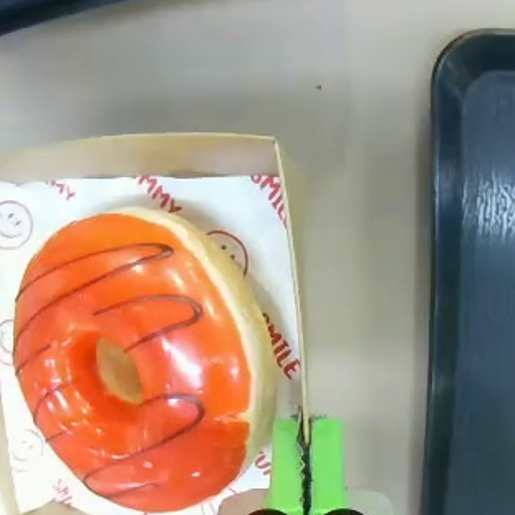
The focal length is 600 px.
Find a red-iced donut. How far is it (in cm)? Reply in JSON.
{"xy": [116, 280], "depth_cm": 16.1}
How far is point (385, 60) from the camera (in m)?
0.313
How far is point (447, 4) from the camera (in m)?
0.299
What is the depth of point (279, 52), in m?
0.319
